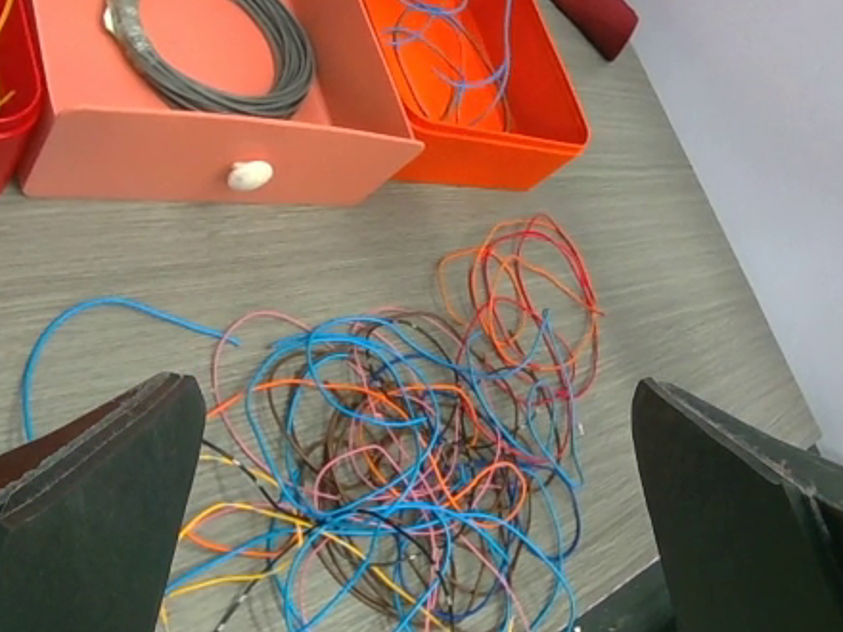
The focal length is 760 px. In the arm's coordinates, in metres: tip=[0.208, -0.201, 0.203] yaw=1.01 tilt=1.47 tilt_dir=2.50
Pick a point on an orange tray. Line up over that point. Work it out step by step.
Orange tray: at (489, 140)
Where the gripper would land: (103, 576)
Gap right in the picture ≈ 0.153 m
Gap up in the picture ≈ 0.267 m
Picture right, in the arm's axes = (cos(yaw), sin(yaw)) = (cos(1.01), sin(1.01)) = (0.532, 0.847)
Picture up, in the arm's axes = (-sin(yaw), cos(yaw)) = (-0.847, 0.532)
Move = gap right × picture right + gap up × picture up = 0.153 × (0.532, 0.847) + 0.267 × (-0.847, 0.532) = (-0.145, 0.272) m
Target = tip + move = (0.208, -0.201) + (-0.145, 0.272) = (0.063, 0.071) m
Length of the move = √((-0.145)² + 0.272²) = 0.308 m
Lined up before the move (within 0.02 m)? 0.308 ≥ 0.02, so no
